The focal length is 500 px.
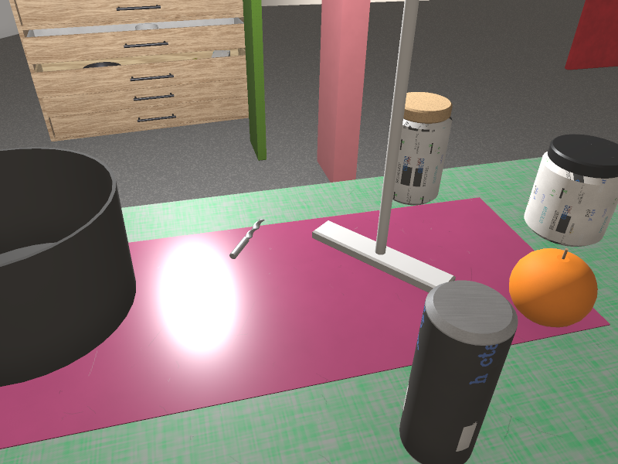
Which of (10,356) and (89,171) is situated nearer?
(10,356)

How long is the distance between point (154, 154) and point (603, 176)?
1860mm

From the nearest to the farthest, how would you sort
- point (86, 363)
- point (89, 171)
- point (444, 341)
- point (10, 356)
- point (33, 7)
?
point (444, 341)
point (10, 356)
point (86, 363)
point (89, 171)
point (33, 7)

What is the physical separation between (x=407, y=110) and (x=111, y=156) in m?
1.77

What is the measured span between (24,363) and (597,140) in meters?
0.61

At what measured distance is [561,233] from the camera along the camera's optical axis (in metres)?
0.56

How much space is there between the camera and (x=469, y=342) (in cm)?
27.5

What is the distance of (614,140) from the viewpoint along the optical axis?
7.536ft

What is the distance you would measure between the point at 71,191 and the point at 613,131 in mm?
2550

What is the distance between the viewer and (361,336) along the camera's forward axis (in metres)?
0.45

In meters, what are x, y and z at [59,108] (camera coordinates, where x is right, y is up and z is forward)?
(-1.020, 0.504, 2.054)

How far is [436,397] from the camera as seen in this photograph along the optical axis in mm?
309

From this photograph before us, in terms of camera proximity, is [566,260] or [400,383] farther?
[566,260]

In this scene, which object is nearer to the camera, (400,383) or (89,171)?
(400,383)

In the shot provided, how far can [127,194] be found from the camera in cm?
182.6

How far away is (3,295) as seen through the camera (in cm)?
35.4

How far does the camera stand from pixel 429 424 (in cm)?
32.5

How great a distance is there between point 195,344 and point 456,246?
306mm

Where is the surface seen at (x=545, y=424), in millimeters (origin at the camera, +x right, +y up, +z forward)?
(180, -146, 382)

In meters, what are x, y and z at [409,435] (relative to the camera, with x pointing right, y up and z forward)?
(0.070, -0.141, 0.347)

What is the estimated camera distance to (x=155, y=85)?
2040 millimetres

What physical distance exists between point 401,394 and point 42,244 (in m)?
0.41

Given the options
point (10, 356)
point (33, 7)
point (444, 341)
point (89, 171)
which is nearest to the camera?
point (444, 341)
